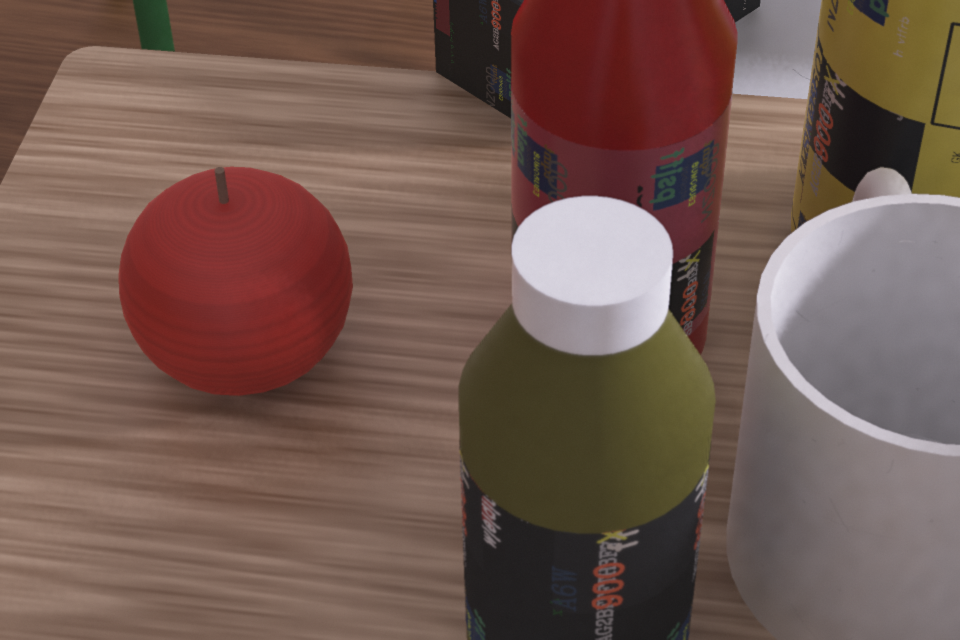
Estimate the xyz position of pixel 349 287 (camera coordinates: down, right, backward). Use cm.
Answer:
(-0.9, -3.4, -47.5)

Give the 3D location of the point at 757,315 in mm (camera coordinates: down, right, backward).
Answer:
(-1, 60, -390)

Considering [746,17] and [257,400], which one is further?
[746,17]

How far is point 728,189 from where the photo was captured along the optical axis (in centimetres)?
54.4

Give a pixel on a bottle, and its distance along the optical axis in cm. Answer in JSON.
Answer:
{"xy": [584, 438], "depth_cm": 34.3}

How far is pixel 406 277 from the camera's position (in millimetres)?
519

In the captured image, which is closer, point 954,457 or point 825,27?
point 954,457

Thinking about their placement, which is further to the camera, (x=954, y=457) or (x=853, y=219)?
(x=853, y=219)

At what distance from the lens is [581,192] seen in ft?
1.429

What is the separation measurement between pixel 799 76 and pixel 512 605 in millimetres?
265

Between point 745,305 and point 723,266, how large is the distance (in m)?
0.017

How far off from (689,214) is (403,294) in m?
0.103

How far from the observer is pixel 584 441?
343 mm

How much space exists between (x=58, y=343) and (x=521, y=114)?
0.507 feet

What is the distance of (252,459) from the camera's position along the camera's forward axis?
0.471m

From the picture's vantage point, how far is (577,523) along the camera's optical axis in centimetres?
35.3

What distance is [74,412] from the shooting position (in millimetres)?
484

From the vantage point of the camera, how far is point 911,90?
17.50 inches
